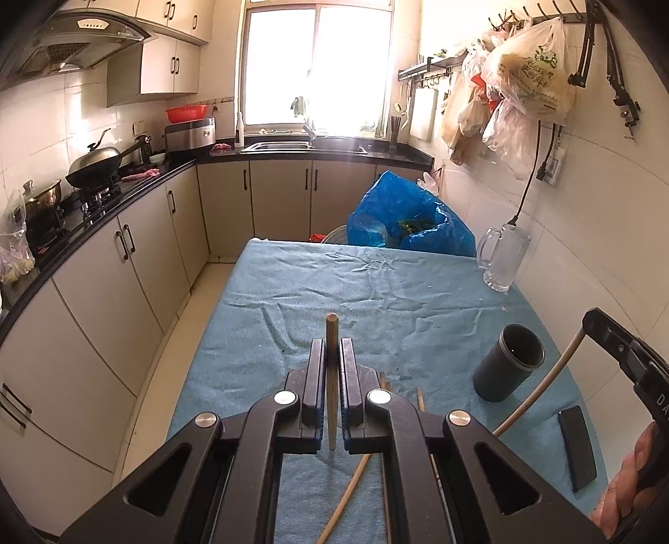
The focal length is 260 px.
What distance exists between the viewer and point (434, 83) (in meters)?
1.117

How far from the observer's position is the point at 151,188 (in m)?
0.907

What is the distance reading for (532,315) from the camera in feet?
1.553

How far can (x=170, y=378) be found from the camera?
990 millimetres

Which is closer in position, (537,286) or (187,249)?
(537,286)

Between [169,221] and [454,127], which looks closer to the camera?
[454,127]

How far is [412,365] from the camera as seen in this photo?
0.366 m

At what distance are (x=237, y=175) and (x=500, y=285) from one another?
4.734 ft

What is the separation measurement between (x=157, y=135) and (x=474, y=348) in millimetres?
2232

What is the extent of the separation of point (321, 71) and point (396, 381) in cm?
208.7

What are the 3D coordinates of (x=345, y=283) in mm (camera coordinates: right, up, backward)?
(26, -7, -513)

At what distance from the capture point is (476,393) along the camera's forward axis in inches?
12.73

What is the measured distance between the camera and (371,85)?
5.080 ft

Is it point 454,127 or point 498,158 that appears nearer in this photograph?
point 498,158

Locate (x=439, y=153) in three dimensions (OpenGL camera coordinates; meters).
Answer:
(0.607, 0.714, -1.237)

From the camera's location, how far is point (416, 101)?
54.09 inches

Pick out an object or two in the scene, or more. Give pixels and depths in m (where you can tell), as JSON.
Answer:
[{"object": "blue-clothed counter", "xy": [376, 293], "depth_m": 0.499}, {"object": "single wooden chopstick", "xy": [332, 376]}, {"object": "dark utensil cup", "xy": [508, 364], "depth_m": 0.269}]

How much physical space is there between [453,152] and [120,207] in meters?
1.417
